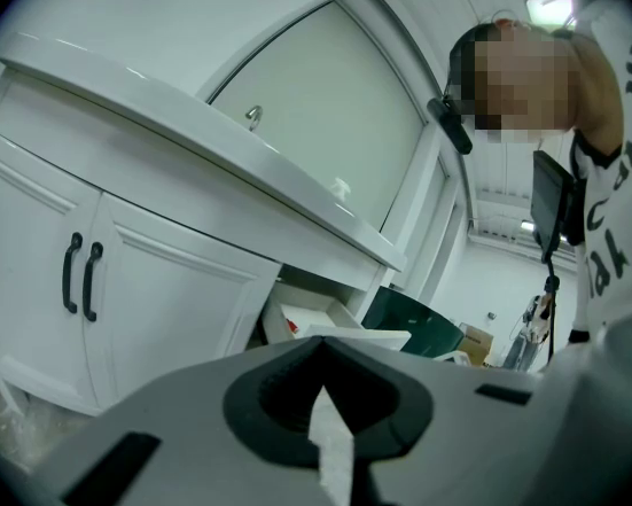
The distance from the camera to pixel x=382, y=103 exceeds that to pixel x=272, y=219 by 0.839 m.
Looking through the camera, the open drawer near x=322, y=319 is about 0.472 m away.
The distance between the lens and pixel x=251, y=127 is 0.503 m.
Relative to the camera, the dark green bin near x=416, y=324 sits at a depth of 0.757 m.
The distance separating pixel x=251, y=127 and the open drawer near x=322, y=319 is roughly 0.665 m.
